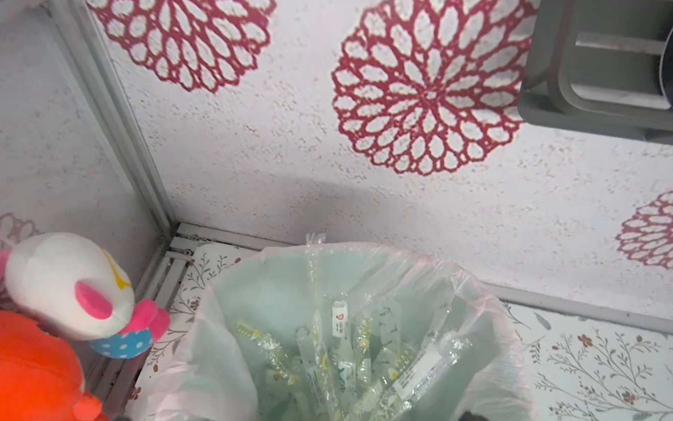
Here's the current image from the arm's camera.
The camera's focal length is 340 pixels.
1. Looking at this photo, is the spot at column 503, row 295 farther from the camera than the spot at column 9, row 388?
yes
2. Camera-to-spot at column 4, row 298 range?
12 in
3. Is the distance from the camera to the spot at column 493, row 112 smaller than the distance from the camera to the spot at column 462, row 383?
no
